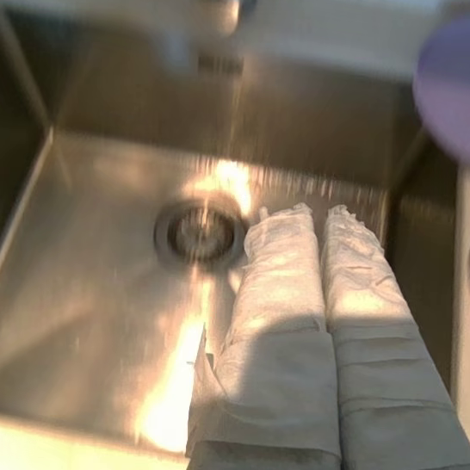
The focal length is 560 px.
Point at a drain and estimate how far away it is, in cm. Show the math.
Location: (199, 225)
Endpoints: (199, 200), (199, 267)
Size in the image = 267 - 200 = 67 px
Physical size ≈ 9.2 cm
Depth = focal length × physical size / size in the image = 560 × 9.2 / 67 = 76.9 cm
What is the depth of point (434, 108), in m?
0.50
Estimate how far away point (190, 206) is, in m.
0.73
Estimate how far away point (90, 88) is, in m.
0.65
